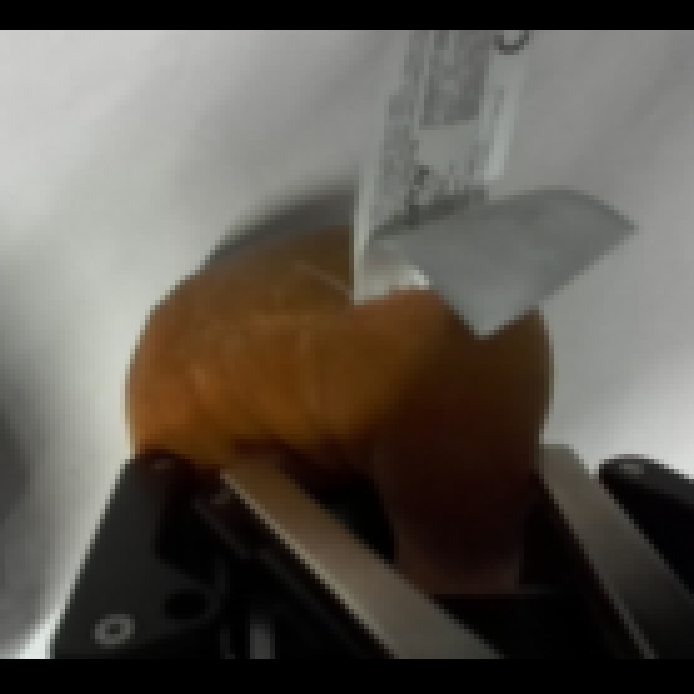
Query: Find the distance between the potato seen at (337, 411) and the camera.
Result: Approx. 4.7 inches
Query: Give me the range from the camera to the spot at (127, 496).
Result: Approx. 4.2 inches
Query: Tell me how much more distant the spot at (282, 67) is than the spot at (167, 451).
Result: Approx. 1.5 inches
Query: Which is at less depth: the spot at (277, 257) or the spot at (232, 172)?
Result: The spot at (277, 257)
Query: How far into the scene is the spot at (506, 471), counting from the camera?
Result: Approx. 4.6 inches
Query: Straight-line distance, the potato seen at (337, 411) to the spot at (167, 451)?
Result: Approx. 1.5 inches
